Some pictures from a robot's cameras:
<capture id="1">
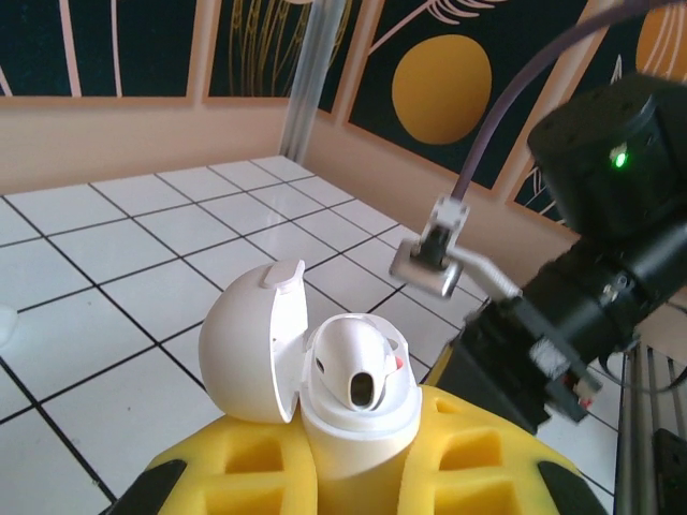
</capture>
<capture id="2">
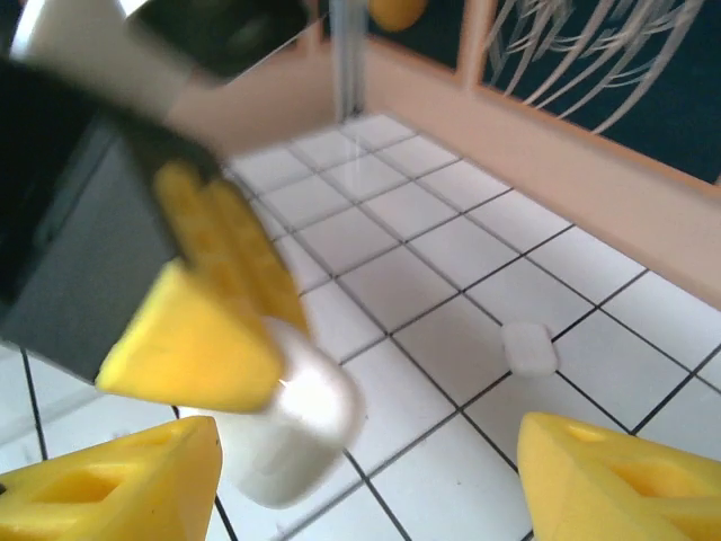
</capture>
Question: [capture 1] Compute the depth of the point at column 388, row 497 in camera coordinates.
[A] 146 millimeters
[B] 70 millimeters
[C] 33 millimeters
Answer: B

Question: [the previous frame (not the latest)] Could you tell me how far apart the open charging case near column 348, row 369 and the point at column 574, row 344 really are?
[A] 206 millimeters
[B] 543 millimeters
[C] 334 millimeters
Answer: A

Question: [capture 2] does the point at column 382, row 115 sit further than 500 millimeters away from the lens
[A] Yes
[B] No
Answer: A

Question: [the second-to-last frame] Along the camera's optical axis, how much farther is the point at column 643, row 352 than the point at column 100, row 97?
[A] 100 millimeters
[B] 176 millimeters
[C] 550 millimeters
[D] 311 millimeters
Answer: A

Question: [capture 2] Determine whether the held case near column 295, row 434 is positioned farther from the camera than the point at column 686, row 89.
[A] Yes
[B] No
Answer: B

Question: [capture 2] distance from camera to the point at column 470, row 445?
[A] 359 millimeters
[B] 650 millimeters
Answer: A

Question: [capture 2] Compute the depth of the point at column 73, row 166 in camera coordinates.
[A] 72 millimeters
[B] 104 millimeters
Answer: B

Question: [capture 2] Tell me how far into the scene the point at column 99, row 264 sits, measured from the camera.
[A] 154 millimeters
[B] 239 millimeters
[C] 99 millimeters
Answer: C

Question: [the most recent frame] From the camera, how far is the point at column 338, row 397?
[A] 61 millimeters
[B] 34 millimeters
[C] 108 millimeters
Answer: C

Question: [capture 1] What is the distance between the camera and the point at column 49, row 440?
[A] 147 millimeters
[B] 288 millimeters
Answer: B

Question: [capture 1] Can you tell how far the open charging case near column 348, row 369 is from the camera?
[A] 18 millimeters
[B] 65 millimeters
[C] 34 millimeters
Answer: B

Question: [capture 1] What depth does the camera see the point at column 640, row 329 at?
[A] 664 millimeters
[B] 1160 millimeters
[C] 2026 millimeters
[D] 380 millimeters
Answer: A

